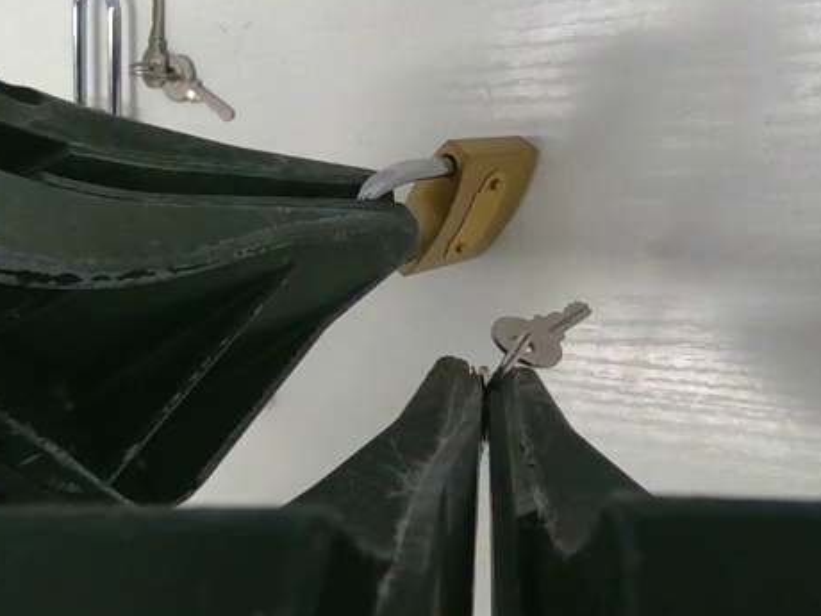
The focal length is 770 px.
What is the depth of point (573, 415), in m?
0.217
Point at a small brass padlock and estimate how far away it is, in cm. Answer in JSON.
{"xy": [459, 204], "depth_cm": 18.9}
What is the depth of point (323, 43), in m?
0.233
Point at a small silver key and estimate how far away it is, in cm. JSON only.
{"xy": [181, 88], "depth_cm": 26.5}
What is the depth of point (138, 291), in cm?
11.6
